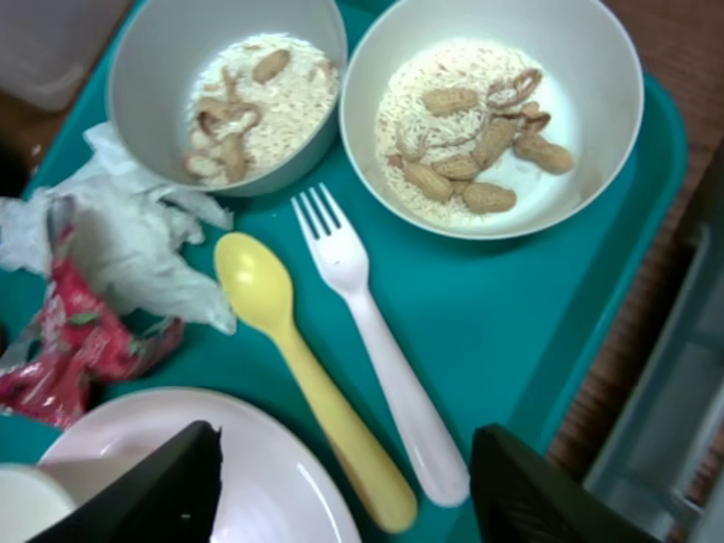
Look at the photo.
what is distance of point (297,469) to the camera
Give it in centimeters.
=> 22 cm
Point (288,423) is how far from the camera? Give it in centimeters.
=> 24 cm
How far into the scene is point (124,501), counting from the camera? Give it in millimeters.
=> 61 mm
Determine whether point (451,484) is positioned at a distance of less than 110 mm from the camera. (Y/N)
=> N
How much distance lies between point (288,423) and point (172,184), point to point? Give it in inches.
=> 5 in
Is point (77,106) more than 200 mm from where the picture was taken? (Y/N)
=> Y
